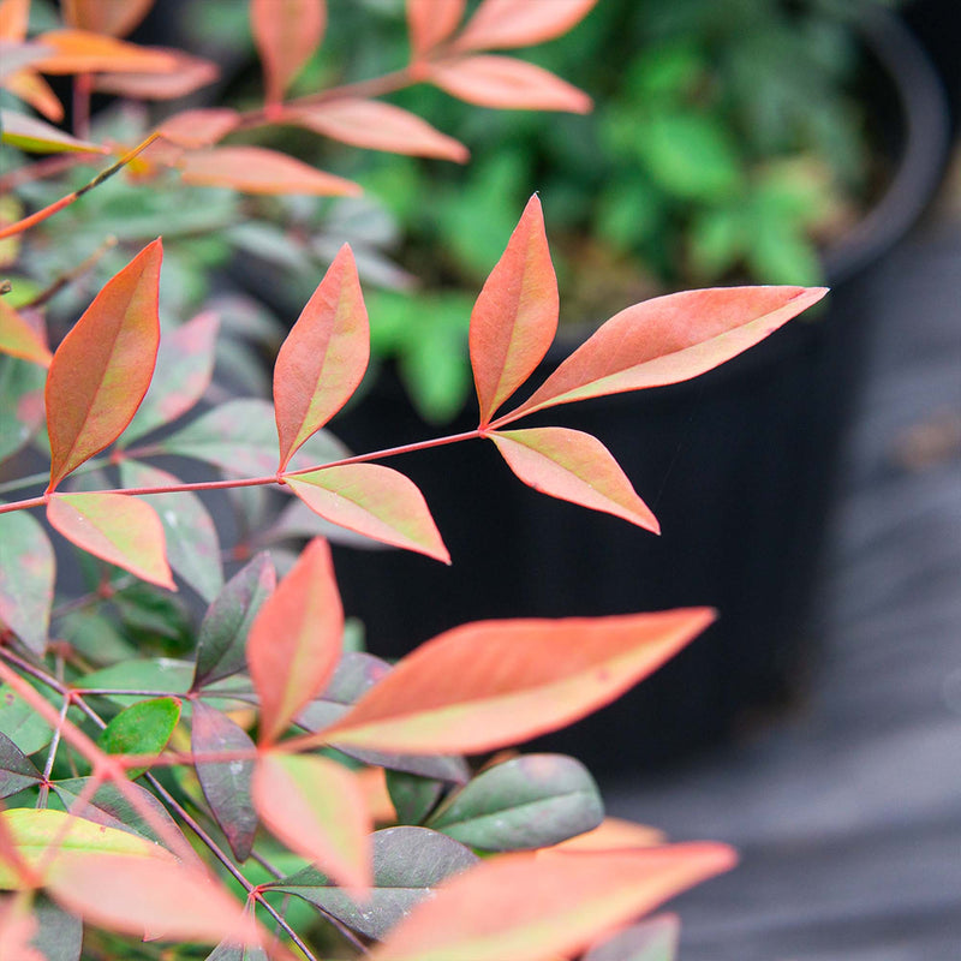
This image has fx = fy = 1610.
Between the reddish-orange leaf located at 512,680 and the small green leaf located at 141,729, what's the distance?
9.1 centimeters

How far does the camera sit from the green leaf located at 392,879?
27.9 centimeters

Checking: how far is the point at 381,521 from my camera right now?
26.1 centimeters

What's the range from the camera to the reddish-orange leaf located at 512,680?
22.1 centimeters

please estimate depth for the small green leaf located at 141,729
28.3 centimeters

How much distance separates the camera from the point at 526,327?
27.0 centimeters

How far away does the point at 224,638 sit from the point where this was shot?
31.0 centimeters

